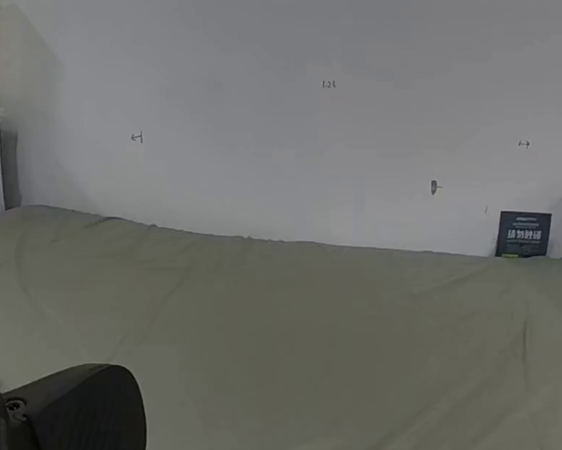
[request] Which one is more distant from the lens: the spot at pixel (18, 74) or the spot at pixel (446, 35)?
[reply] The spot at pixel (18, 74) is deeper.
[request] Find the depth of the spot at pixel (167, 33).
[reply] Maybe 1.225 m.
[request] The spot at pixel (368, 307) and the spot at pixel (366, 80): distance?
[reply] The distance is about 0.669 m.
